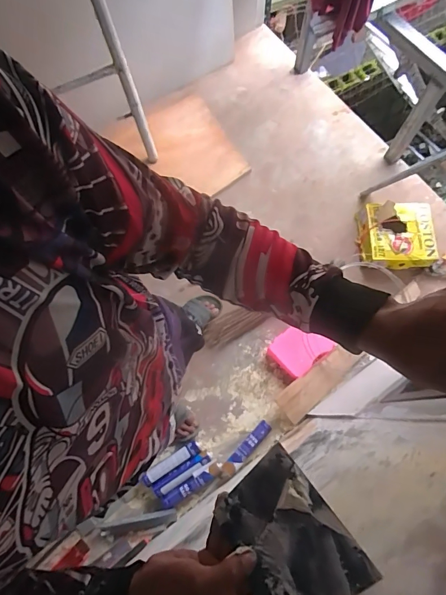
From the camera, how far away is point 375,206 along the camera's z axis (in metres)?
1.546

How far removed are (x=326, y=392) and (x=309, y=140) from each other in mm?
1118

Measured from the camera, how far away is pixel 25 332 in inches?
9.12

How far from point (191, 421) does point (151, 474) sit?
0.715 feet

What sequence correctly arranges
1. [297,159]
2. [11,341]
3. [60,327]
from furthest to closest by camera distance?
1. [297,159]
2. [60,327]
3. [11,341]

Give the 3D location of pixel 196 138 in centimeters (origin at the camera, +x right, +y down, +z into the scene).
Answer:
(-11.4, -68.9, 168.7)

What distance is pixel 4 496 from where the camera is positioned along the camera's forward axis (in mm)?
248

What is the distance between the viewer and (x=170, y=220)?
350mm

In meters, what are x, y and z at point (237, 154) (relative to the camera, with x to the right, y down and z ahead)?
(0.064, -0.612, 1.670)

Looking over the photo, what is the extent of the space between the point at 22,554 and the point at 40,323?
174 millimetres

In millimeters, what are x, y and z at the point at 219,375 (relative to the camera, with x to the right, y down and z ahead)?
(-11, 288, 1432)

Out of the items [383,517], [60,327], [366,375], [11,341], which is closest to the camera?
[11,341]

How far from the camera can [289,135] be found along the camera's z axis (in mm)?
1783

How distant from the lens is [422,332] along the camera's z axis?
28.3 centimetres

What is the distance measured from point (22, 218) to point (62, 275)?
0.146ft

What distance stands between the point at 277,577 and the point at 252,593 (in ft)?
0.087

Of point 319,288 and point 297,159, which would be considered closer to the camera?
point 319,288

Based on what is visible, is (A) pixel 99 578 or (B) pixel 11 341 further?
(A) pixel 99 578

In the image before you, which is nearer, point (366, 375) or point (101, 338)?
point (101, 338)

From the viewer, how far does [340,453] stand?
0.715m

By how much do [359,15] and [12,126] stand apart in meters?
1.464

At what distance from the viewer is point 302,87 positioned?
6.012 feet

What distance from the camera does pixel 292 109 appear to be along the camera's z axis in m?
1.800
